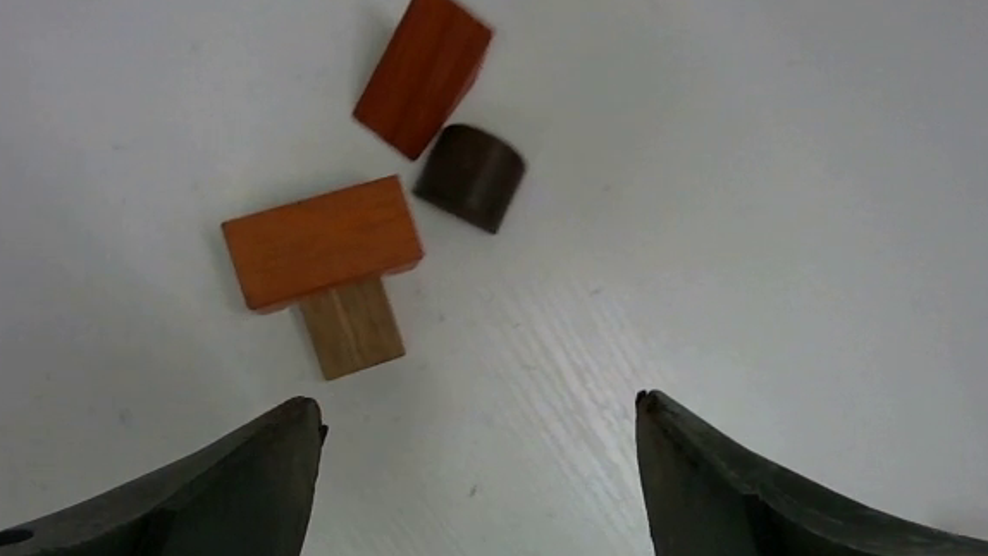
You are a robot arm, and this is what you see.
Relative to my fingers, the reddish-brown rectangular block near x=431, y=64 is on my left.
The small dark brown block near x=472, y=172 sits 12 cm from the gripper's fingertips.
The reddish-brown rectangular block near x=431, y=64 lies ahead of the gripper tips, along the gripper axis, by 13 cm.
